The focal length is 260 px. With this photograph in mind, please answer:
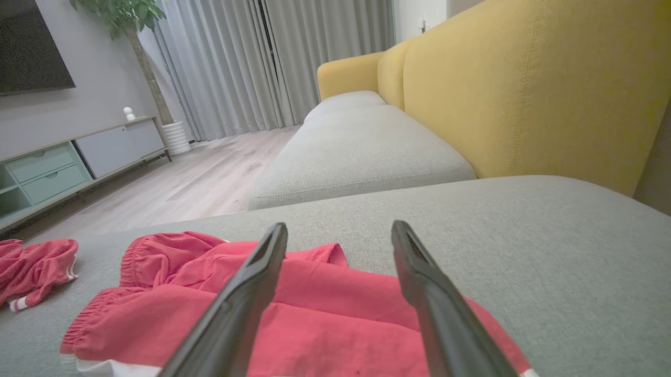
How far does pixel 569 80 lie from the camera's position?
1.395ft

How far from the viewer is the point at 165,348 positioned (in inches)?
6.58

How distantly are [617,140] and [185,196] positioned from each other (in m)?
1.97

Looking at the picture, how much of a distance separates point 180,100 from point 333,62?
2.24m

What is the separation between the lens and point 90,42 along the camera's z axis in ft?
7.48

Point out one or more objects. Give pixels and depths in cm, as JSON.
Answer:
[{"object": "red cloth", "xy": [335, 313], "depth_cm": 18.3}, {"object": "yellow backrest", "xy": [523, 94], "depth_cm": 45.9}]

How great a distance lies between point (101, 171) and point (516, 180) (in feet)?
8.69

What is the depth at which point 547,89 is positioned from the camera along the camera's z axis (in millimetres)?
439

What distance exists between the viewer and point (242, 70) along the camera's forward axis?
3250 mm

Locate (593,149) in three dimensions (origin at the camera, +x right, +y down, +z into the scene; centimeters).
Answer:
(49.4, -11.6, 47.6)

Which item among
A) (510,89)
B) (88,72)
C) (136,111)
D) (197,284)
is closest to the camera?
(197,284)

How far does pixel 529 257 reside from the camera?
0.24 meters

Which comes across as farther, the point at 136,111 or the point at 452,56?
the point at 136,111

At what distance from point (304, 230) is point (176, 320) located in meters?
0.19

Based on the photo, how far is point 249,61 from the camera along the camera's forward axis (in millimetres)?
3200

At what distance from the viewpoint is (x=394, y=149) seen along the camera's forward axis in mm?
653

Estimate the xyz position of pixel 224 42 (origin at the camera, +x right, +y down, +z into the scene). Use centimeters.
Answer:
(-136.6, -205.5, 311.6)

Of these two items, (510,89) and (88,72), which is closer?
(510,89)
